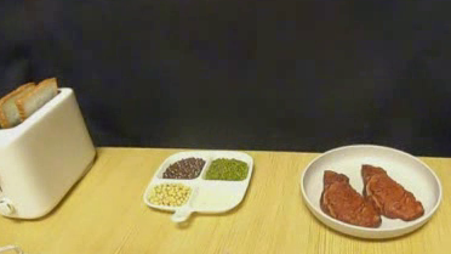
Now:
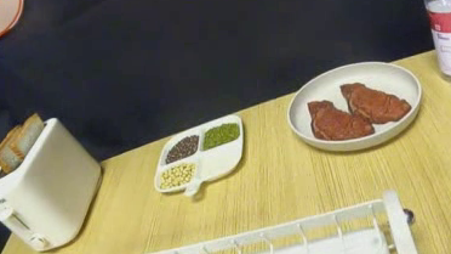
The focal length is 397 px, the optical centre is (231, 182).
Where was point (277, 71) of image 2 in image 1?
[305, 125]
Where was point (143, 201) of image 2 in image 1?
[126, 206]
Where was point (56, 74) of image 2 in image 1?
[89, 45]
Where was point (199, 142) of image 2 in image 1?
[203, 168]
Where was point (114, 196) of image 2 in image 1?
[99, 188]
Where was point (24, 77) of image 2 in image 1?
[58, 36]
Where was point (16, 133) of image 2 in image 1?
[27, 90]
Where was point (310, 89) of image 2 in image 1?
[333, 157]
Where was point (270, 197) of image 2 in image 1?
[257, 253]
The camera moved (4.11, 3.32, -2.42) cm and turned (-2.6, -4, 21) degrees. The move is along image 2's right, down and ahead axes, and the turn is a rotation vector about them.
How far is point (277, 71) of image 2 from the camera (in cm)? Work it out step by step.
In image 1: (305, 125)
Lens distortion: too large to triangulate
Estimated depth ≈ 72.4 cm
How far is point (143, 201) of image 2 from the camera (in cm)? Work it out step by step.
In image 1: (126, 206)
Lens distortion: small
Corrected for the turn = (126, 206) rotated by (2.6, 4, -21) degrees = (167, 219)
Shift in x = 167 - 143 = 24 px
Pixels from centre = 167 - 231 = -64 px
Depth = (focal length × move right - pixels from centre × move ahead) / shift = (397 × 4.11 - (-64) × (-2.42)) / 24 = (1631.67 - 154.88) / 24 = 1476.79 / 24 = 61.5 cm
